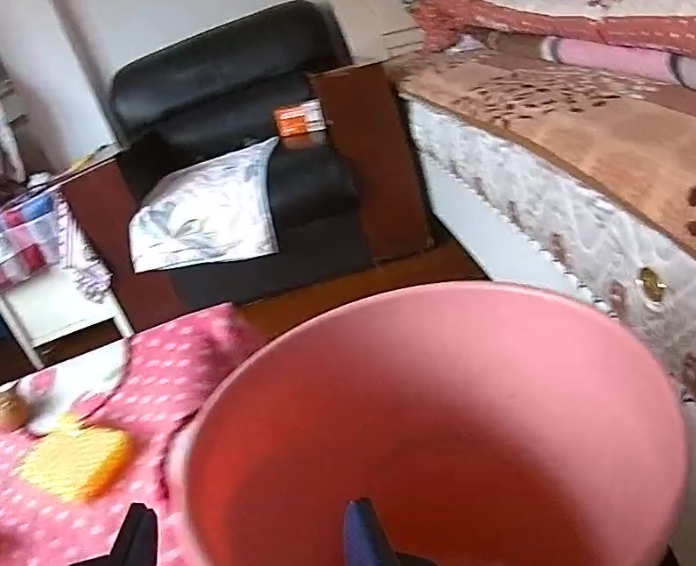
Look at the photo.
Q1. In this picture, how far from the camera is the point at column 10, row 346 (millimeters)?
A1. About 1844 mm

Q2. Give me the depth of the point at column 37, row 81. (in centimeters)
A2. About 170.9 cm

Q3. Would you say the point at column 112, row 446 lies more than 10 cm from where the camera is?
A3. Yes

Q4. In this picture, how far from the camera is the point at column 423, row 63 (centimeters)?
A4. About 141.6 cm

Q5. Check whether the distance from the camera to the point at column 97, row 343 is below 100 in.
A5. Yes

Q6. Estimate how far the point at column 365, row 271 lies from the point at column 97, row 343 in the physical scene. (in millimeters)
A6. About 890 mm

